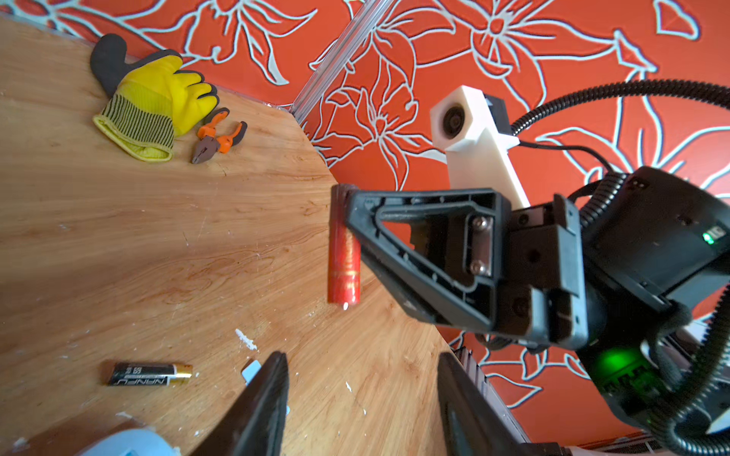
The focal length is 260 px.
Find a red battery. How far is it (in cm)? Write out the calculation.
Location: (343, 271)
Endpoints: (329, 246), (360, 247)
Size in the image = sqrt((360 - 329)**2 + (247 - 246)**2) = 31 px
Physical size ~ 1.4 cm
Depth = focal length * physical size / size in the image = 260 * 1.4 / 31 = 11.7 cm
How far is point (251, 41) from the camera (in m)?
0.51
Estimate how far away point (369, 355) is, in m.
0.38
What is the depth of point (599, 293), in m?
0.14
